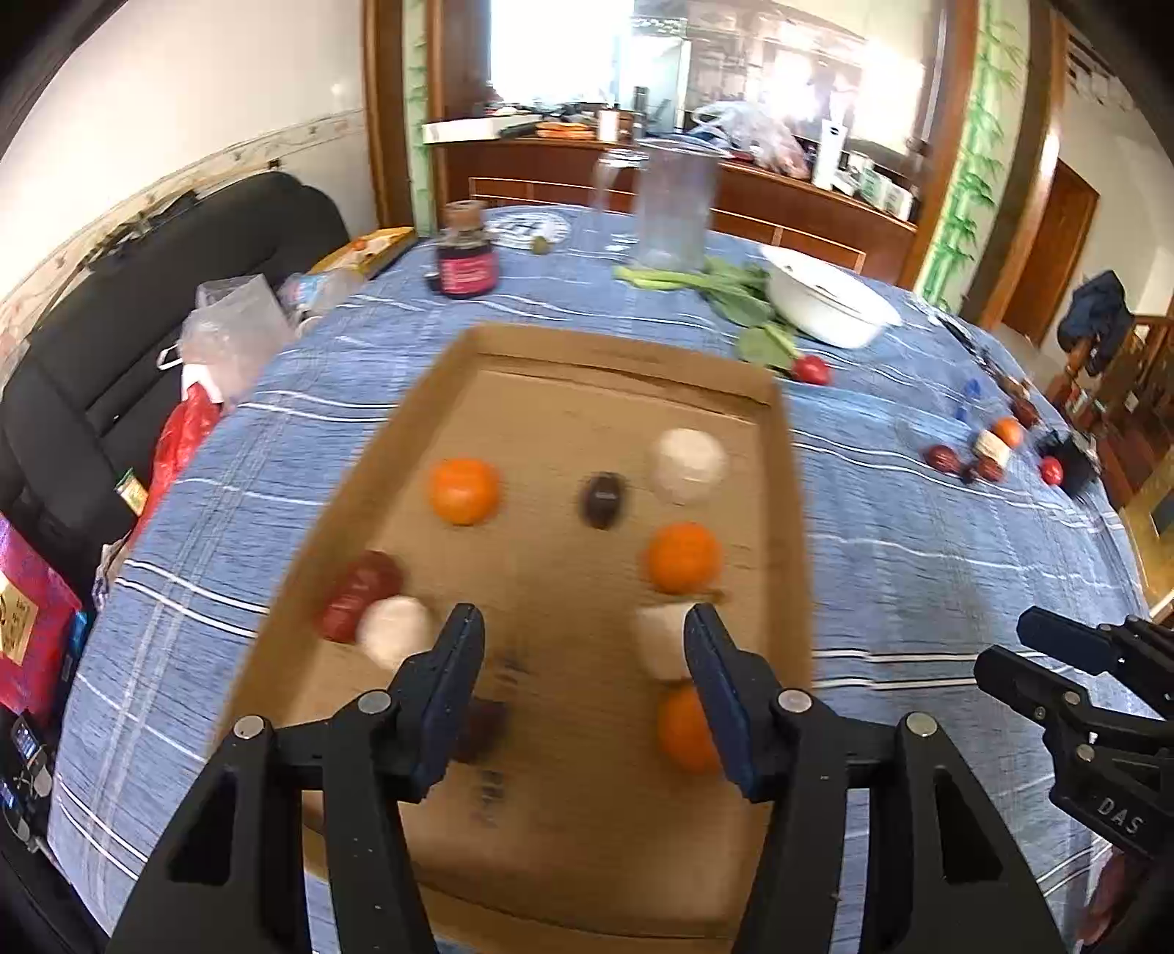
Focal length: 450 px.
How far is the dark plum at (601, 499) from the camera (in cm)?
21.7
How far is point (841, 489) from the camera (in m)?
0.25
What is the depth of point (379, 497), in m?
0.21
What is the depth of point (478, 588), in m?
0.20
